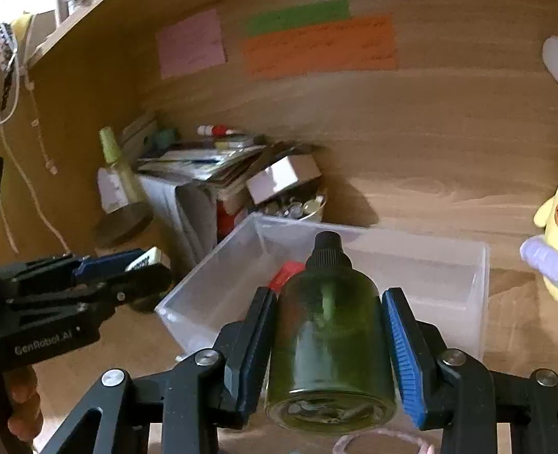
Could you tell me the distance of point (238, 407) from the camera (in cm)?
6.9

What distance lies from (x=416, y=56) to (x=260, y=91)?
0.712 feet

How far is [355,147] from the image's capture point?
395 millimetres

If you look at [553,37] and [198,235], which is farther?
[198,235]

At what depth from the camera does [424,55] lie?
0.287 m

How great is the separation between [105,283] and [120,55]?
0.513 metres

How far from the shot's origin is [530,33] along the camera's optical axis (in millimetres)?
206

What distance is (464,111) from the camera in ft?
0.974

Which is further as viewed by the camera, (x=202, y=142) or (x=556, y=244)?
(x=202, y=142)

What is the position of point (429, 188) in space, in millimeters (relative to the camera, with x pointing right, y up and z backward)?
(190, 49, -371)

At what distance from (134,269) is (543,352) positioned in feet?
1.099

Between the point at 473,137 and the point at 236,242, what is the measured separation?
296mm

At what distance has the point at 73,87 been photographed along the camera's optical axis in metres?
0.422

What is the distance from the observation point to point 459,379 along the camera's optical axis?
63 mm

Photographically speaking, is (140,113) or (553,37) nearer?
(553,37)

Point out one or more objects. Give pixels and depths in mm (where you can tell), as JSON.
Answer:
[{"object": "dark green bottle", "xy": [330, 341], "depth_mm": 88}, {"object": "tile", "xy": [146, 260]}, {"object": "bin", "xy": [369, 232], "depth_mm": 297}]

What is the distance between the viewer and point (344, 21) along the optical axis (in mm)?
310

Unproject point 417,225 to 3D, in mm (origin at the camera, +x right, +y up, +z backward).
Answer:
(187, 2, -405)
